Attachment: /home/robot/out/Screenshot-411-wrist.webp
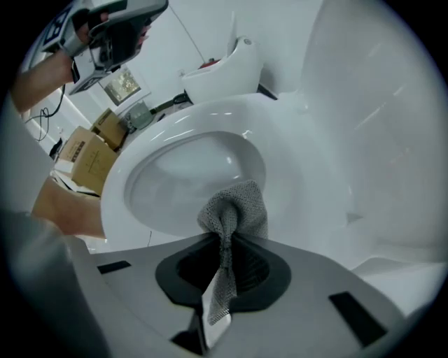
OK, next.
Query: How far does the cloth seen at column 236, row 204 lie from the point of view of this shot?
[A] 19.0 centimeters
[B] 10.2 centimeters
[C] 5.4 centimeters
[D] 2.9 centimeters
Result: [B] 10.2 centimeters
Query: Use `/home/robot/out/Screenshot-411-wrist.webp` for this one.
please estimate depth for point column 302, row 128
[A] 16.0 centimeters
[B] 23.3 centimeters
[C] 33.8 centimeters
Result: [A] 16.0 centimeters
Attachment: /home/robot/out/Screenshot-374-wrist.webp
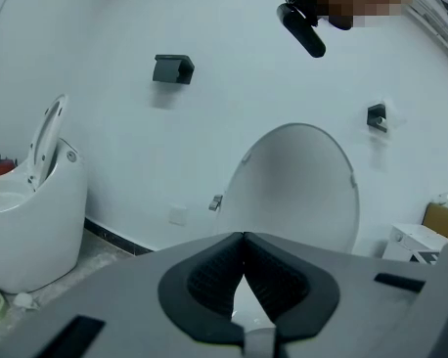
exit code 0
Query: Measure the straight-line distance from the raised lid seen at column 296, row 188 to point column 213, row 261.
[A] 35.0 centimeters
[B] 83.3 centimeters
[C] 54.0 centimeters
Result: [A] 35.0 centimeters
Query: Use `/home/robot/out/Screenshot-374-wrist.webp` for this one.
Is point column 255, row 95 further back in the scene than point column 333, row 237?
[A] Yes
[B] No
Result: [A] Yes
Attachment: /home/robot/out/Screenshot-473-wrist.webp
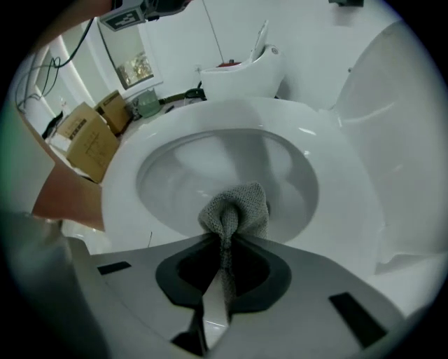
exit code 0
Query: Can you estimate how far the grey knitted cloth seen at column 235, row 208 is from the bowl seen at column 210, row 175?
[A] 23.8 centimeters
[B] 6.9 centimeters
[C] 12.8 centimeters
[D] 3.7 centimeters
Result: [A] 23.8 centimeters
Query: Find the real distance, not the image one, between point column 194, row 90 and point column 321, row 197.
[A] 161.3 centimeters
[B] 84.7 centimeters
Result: [A] 161.3 centimeters
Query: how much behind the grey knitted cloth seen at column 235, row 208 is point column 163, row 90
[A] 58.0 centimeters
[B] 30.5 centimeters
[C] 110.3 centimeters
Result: [C] 110.3 centimeters
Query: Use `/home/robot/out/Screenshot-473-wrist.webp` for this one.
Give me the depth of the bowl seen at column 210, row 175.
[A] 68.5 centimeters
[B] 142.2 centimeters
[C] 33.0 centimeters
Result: [C] 33.0 centimeters
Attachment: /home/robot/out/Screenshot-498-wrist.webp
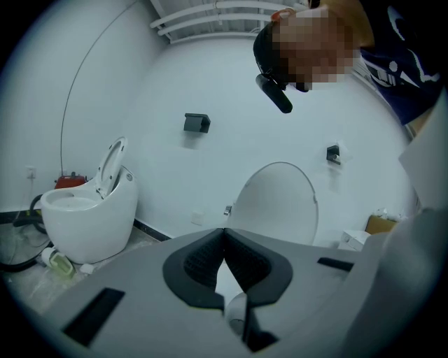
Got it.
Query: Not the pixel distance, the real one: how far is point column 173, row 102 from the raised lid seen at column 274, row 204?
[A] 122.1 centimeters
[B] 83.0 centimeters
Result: [A] 122.1 centimeters
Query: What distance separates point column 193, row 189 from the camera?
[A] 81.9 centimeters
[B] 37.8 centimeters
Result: [A] 81.9 centimeters
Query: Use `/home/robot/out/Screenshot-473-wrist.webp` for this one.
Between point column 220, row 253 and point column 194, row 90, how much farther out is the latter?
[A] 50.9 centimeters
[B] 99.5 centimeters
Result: [B] 99.5 centimeters
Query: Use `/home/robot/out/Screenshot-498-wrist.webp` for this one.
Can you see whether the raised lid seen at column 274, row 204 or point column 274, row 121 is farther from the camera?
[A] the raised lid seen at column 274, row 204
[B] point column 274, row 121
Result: [B] point column 274, row 121
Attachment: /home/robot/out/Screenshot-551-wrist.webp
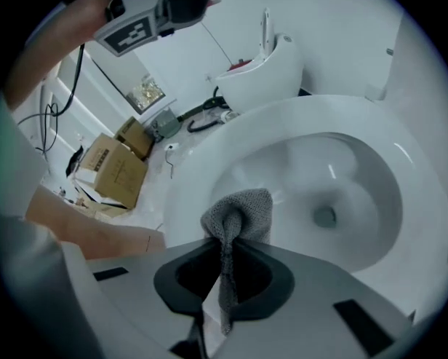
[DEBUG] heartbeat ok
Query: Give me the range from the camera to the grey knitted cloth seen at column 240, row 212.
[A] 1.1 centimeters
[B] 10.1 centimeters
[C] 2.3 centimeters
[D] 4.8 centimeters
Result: [B] 10.1 centimeters
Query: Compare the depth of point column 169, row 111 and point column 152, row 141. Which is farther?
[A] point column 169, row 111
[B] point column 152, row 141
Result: [B] point column 152, row 141
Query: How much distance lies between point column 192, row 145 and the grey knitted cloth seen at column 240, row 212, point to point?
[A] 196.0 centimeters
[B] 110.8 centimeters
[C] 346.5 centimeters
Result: [B] 110.8 centimeters
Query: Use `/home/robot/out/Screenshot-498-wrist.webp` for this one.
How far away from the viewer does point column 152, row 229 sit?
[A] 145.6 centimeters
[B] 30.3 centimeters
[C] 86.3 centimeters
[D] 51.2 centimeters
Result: [C] 86.3 centimeters
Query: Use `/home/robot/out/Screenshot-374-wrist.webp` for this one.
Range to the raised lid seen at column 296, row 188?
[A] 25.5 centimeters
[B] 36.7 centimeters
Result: [B] 36.7 centimeters
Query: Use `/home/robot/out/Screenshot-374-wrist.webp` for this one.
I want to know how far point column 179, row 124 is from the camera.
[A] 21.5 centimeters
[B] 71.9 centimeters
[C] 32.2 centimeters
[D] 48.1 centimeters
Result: [B] 71.9 centimeters
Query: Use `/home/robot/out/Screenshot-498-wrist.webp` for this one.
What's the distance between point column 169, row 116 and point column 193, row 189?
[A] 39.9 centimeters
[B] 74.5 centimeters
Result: [B] 74.5 centimeters
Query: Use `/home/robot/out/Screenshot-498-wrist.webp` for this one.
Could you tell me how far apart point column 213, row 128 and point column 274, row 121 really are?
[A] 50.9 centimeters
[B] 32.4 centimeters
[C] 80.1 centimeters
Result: [A] 50.9 centimeters
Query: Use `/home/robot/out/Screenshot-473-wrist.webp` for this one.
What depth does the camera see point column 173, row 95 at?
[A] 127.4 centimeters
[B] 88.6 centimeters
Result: [A] 127.4 centimeters
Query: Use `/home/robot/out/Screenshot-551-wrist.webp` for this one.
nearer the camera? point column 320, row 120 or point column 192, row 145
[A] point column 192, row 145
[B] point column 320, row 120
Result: [B] point column 320, row 120
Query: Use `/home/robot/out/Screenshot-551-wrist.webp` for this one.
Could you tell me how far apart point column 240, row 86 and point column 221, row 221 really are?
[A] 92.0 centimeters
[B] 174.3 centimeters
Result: [A] 92.0 centimeters
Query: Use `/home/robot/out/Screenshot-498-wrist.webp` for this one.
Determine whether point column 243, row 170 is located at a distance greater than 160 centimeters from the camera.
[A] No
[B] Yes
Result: [A] No
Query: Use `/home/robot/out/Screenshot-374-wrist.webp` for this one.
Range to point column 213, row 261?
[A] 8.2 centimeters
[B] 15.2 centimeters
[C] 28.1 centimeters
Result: [A] 8.2 centimeters
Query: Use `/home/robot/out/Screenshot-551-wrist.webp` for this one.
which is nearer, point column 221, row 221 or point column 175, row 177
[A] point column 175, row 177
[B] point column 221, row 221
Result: [B] point column 221, row 221
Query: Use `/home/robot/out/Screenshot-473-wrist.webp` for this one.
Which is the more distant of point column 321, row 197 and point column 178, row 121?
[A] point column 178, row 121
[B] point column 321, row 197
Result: [A] point column 178, row 121
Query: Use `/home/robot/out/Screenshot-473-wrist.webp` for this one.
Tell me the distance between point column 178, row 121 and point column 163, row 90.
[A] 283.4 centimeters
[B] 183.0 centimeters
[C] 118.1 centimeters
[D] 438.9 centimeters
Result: [B] 183.0 centimeters
